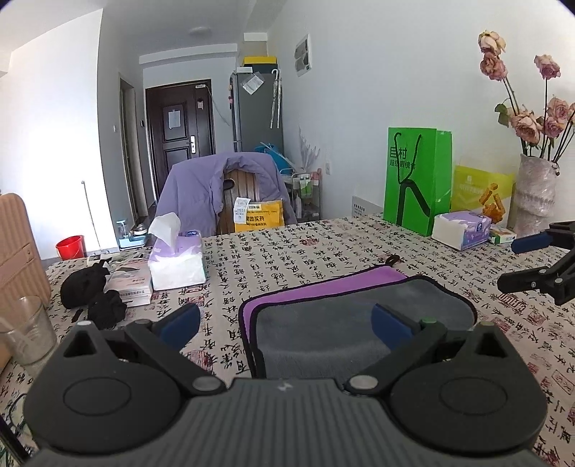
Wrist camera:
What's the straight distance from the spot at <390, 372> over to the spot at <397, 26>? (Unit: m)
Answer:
1.42 m.
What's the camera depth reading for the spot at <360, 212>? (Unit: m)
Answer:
1.63 m.
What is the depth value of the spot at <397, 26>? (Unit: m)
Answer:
0.89 m.
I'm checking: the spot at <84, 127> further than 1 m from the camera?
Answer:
Yes.
